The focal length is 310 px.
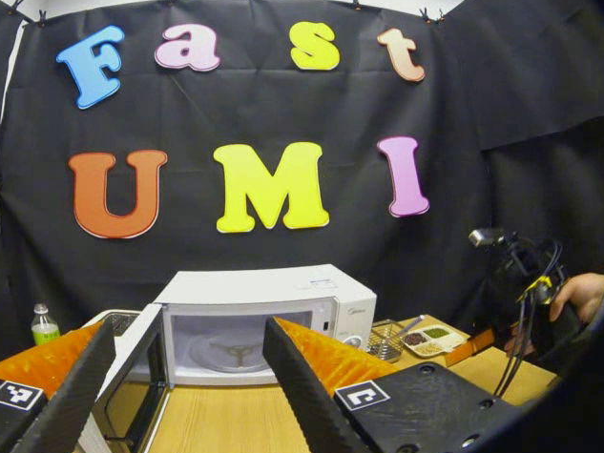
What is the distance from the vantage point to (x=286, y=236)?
91.0cm

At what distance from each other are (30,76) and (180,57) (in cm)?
58.0

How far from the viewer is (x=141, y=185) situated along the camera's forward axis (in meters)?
0.787

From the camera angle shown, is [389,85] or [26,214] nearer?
[26,214]

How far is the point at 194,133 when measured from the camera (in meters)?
0.837

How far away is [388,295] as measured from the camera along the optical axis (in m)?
1.006

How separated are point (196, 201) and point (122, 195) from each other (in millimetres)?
224

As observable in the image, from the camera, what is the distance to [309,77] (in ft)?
3.043

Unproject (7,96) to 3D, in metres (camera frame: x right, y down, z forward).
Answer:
(-0.987, -0.506, 0.585)

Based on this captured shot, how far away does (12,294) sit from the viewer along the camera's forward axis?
2.056 feet

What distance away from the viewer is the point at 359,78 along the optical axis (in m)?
0.971

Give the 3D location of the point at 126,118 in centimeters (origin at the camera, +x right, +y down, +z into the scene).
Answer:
(-52.9, -38.1, 77.1)

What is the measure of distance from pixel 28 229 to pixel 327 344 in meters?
0.983

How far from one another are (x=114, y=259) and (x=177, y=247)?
0.646 ft

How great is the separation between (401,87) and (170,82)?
0.839 metres

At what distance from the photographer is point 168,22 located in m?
0.787

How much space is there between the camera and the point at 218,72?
0.850 meters

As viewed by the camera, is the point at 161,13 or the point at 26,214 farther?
the point at 161,13

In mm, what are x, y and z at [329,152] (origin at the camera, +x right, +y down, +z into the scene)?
(97, -262, 952)

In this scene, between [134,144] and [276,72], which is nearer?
[134,144]

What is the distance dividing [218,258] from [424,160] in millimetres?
787
